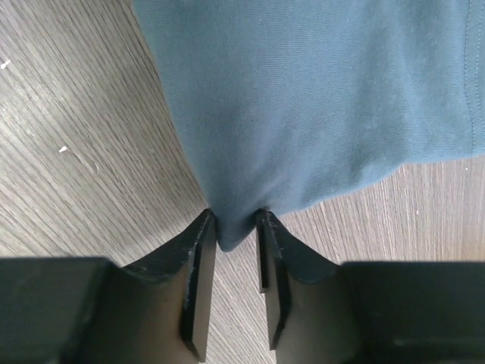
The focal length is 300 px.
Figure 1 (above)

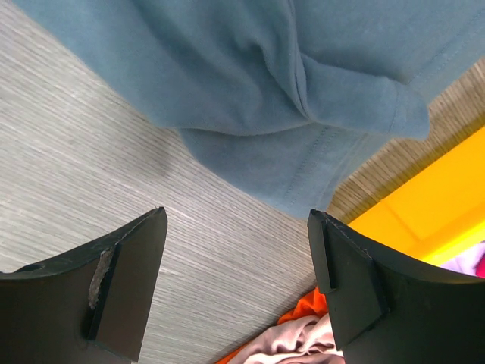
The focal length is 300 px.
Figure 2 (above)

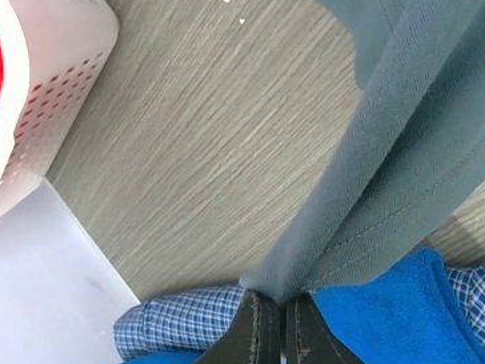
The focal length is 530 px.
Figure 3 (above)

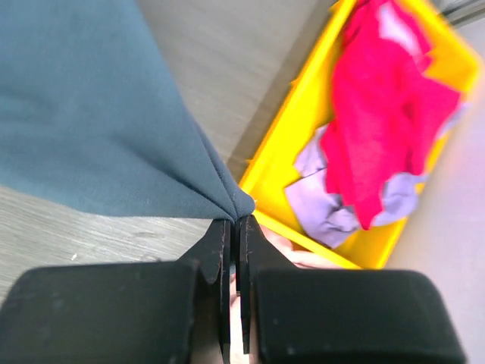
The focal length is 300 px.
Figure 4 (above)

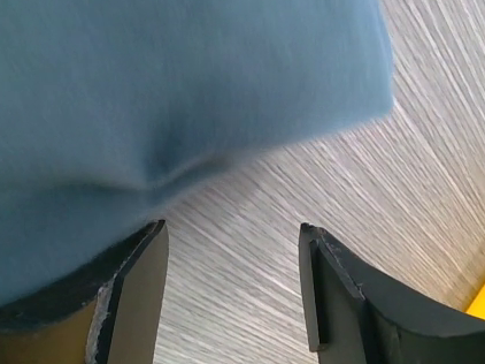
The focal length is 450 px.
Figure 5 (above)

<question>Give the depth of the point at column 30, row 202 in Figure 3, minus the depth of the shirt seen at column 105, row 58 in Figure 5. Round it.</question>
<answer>36 cm</answer>
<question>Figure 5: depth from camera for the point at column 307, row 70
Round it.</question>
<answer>17 cm</answer>
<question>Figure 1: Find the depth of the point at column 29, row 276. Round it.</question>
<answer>3 cm</answer>
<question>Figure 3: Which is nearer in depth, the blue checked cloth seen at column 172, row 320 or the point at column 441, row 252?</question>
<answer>the point at column 441, row 252</answer>
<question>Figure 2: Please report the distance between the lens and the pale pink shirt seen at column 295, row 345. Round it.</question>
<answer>24 cm</answer>
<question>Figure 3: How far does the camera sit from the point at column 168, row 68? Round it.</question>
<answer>34 cm</answer>
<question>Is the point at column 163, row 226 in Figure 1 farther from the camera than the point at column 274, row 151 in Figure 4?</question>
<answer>no</answer>
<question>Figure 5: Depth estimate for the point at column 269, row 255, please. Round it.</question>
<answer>19 cm</answer>
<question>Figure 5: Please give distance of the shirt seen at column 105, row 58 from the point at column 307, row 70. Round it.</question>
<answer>7 cm</answer>
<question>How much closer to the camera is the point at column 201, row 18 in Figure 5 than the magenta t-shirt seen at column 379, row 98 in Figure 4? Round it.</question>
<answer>24 cm</answer>
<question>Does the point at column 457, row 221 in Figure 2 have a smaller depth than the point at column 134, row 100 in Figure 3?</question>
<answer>yes</answer>
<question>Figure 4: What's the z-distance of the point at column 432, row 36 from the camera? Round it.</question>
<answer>43 cm</answer>
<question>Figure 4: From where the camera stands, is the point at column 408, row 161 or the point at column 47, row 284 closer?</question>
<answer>the point at column 47, row 284</answer>
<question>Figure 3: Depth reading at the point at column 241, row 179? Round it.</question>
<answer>34 cm</answer>
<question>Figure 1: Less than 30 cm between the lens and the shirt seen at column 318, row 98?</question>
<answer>yes</answer>
